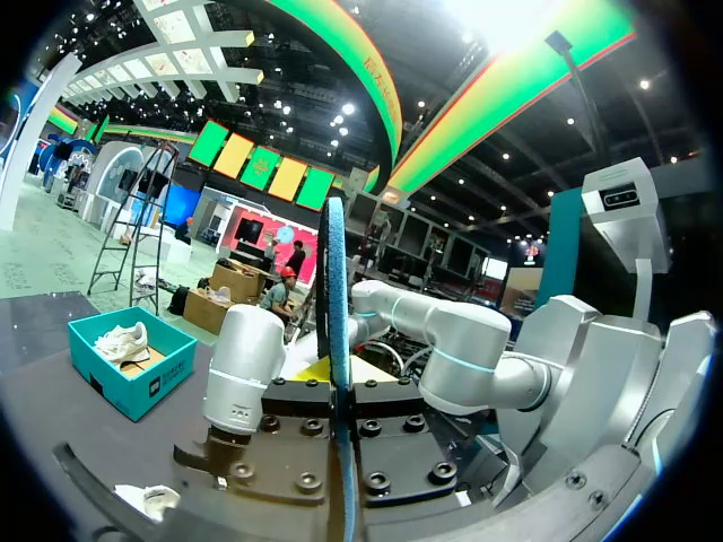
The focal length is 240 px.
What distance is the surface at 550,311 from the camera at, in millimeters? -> 400
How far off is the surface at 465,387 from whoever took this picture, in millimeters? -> 305
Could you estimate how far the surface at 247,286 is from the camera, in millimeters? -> 3095
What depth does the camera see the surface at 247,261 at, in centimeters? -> 440.9
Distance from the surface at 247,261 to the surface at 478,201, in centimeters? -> 643.4
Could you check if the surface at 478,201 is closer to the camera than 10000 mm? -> Yep
